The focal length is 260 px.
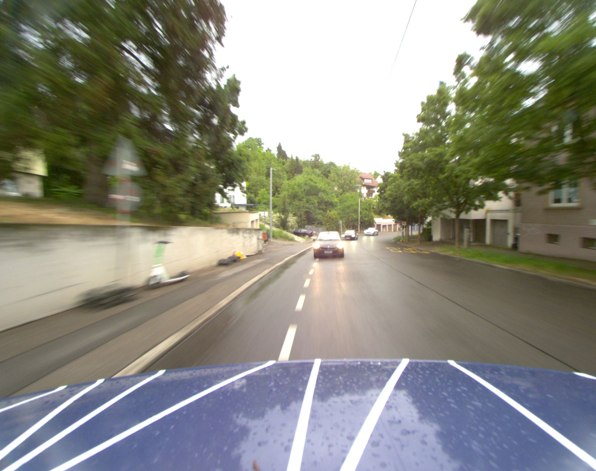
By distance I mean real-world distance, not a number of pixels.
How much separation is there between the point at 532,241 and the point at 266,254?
15.7 metres

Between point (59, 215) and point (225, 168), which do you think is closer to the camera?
point (59, 215)

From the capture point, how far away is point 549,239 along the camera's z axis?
12757 millimetres

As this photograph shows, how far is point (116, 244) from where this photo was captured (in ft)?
17.5

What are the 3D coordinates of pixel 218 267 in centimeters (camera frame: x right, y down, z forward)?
(-302, 121, 1038)

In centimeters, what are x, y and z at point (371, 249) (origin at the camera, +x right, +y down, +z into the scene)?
(579, 105, 1983)

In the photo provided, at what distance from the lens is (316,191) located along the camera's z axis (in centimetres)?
5543

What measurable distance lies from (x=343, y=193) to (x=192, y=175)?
187ft

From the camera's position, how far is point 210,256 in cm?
1025

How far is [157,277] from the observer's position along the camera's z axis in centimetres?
660

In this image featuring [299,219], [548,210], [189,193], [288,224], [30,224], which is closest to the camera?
[30,224]

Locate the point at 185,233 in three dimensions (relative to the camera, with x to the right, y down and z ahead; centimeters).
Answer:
(-353, -6, 863)

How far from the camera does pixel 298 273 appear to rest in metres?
9.97

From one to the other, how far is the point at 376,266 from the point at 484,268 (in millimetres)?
4915

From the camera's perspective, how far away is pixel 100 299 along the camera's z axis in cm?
505

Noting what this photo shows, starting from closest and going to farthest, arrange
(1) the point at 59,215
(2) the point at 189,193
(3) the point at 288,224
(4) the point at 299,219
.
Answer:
(1) the point at 59,215, (2) the point at 189,193, (3) the point at 288,224, (4) the point at 299,219

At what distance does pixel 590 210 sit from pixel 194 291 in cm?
1631

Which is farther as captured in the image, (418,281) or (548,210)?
(548,210)

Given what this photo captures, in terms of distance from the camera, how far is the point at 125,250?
614 centimetres

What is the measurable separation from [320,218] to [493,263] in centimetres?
3851

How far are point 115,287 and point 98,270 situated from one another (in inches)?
21.3

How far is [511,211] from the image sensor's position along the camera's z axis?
1743 centimetres

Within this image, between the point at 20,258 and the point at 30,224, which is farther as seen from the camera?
the point at 30,224
